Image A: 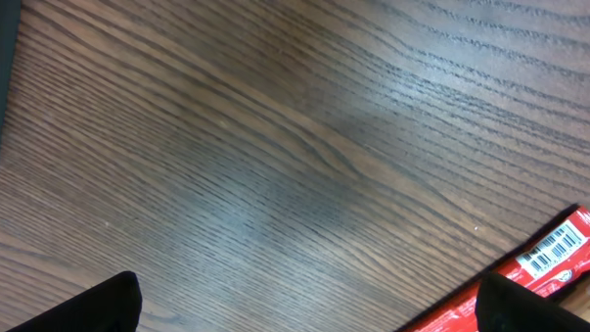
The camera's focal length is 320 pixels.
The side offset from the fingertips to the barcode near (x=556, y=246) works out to 5.4in to the right.
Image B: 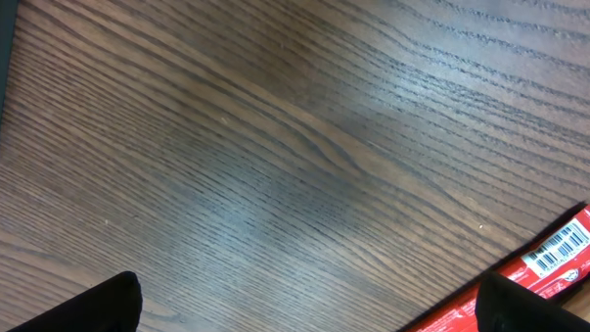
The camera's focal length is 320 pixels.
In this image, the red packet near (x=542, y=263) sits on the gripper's right.
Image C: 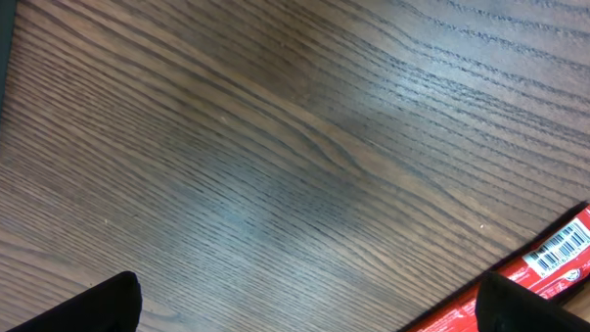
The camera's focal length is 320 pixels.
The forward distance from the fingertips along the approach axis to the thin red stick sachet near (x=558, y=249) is 2.4in.
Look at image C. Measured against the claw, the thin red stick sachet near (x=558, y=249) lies right.
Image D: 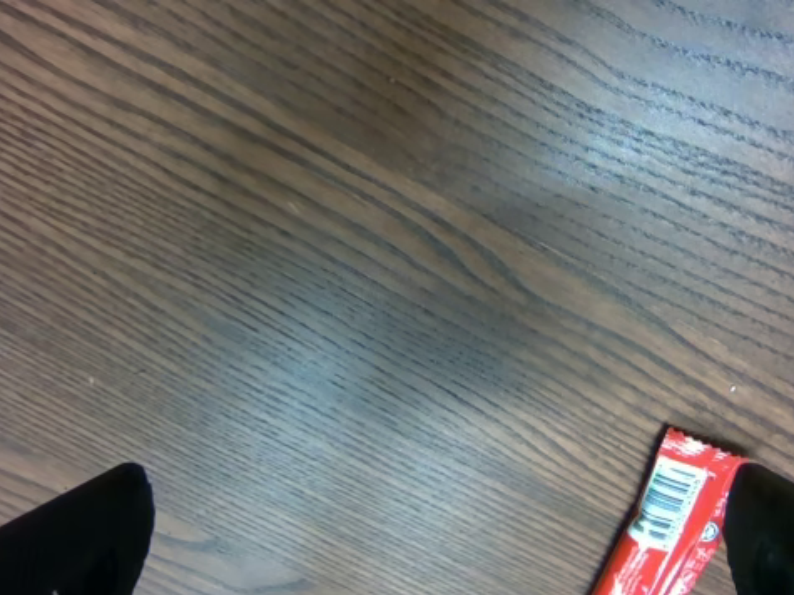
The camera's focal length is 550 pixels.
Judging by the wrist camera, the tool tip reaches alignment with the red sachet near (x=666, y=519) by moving down.
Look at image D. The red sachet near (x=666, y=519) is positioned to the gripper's right.
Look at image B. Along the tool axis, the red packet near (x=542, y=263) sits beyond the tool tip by 2.4in.
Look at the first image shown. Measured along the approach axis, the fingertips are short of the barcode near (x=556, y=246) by 2.6in.
